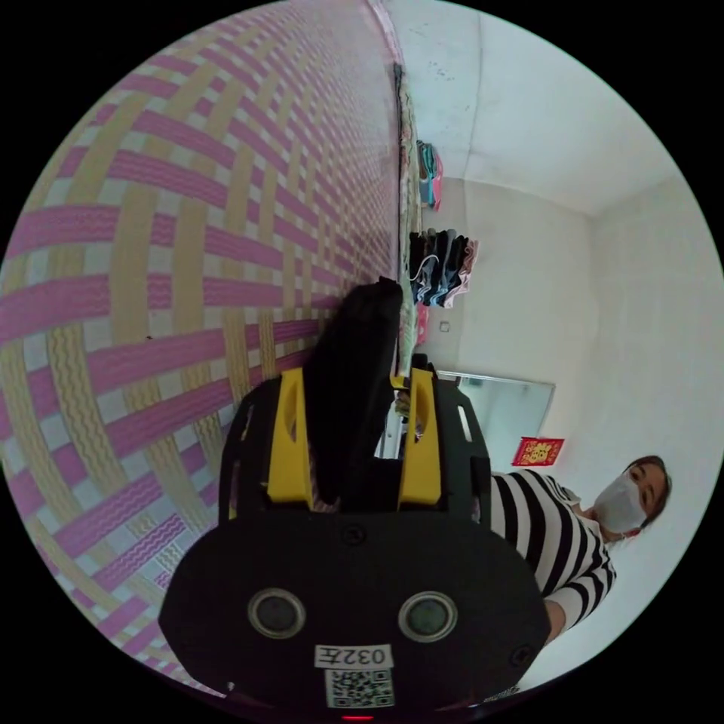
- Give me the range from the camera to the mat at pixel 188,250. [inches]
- Its depth is about 2.3 in.
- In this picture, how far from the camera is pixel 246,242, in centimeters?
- That's 8.7 cm.
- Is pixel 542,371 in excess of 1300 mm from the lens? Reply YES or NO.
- YES
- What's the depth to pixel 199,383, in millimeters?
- About 74 mm from the camera.
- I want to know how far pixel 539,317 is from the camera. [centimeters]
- Its depth is about 167.9 cm.
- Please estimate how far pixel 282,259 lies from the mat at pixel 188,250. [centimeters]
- It's about 6.9 cm.
